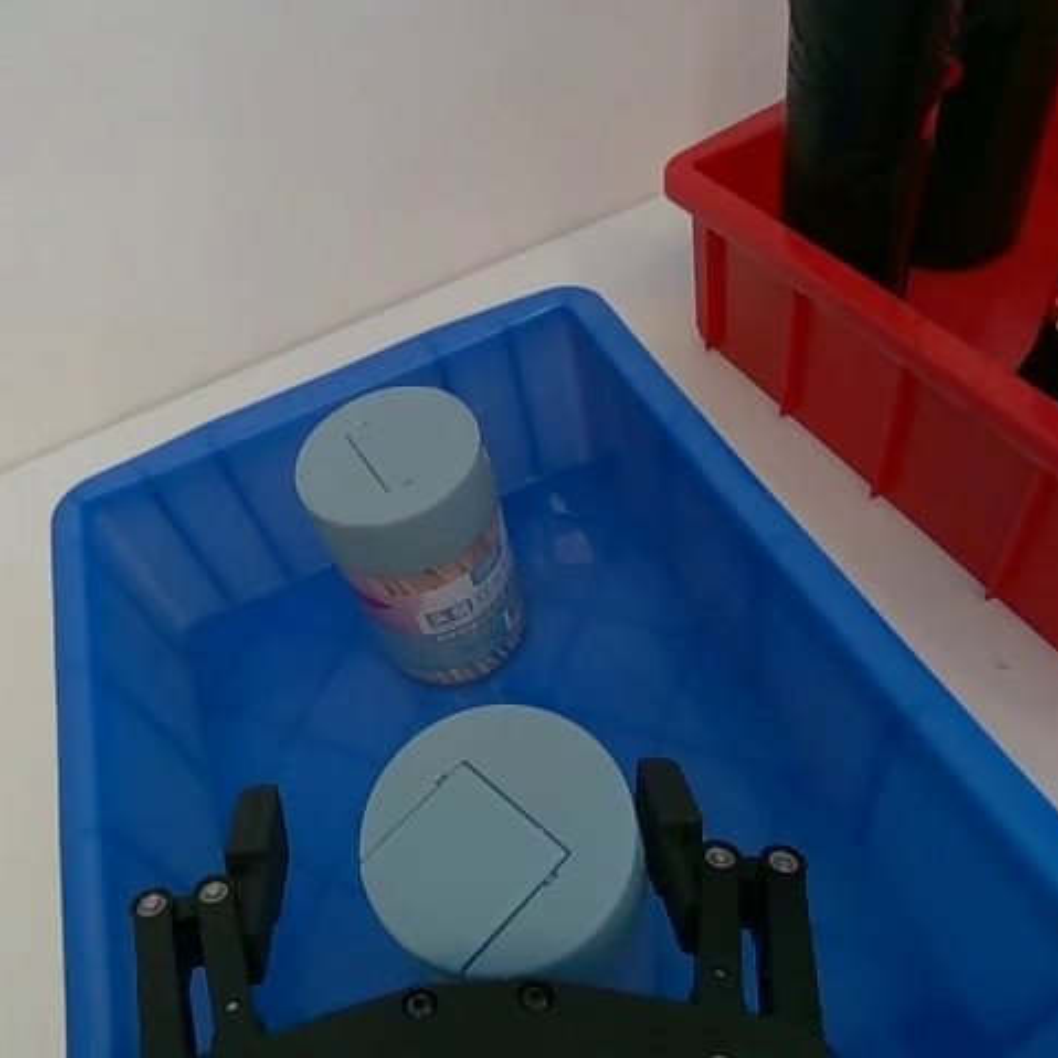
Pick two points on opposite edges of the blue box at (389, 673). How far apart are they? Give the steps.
Physical size ≈ 18.4 cm
Edges: (58, 673), (928, 673)
Apparent size = 928 - 58 = 870 px
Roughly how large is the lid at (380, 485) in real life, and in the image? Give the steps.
Physical size ≈ 4.3 cm
Edges: (306, 507), (485, 456)
Apparent size = sqrt((485 - 306)^2 + (507 - 456)^2) = 186 px
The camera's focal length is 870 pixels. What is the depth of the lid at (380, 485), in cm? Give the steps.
Distance = focal length * physical size / apparent size = 870 * 4.3 / 186 = 20.1 cm
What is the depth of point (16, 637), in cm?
31.9
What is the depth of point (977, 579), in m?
0.246
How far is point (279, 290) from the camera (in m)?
0.377
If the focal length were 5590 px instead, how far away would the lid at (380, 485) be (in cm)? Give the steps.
Distance = focal length * physical size / apparent size = 5590 * 4.3 / 186 = 129.2 cm
